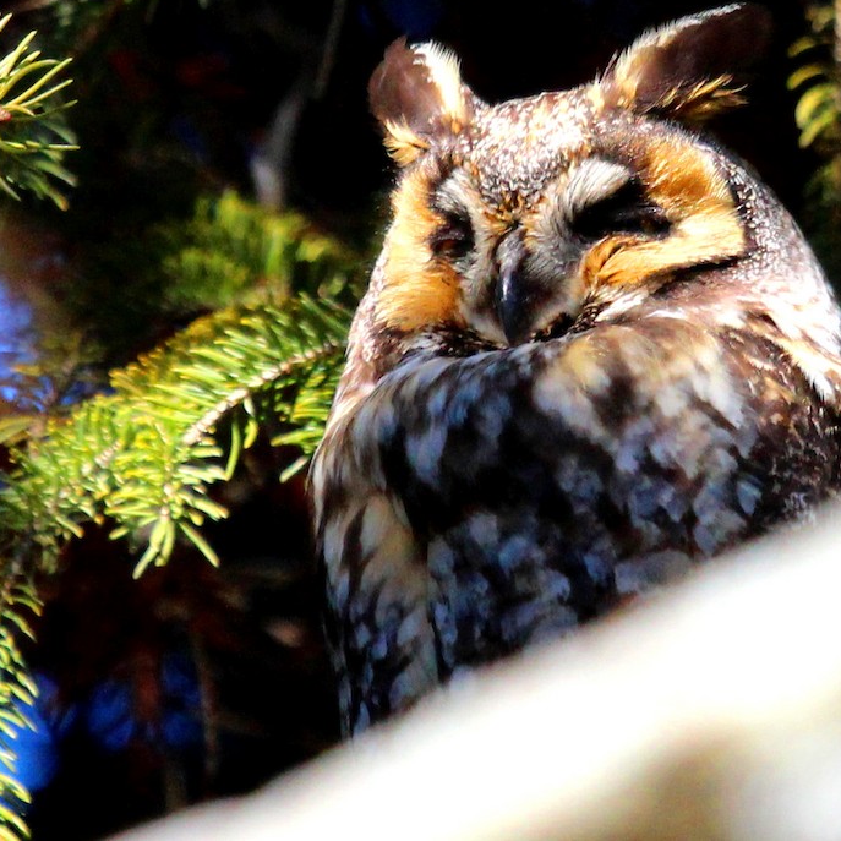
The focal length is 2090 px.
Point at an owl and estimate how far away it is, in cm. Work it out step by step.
Location: (574, 364)
Opposite edges: (356, 728), (757, 11)
Apparent size = √((757 − 356)² + (728 − 11)²) = 822 px
Actual size ≈ 21.8 cm
Distance from the camera = focal length × actual size ÷ apparent size = 2090 × 21.8 ÷ 822 = 55.4 cm
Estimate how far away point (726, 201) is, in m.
0.590
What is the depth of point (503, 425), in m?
0.530
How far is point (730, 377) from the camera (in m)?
0.531
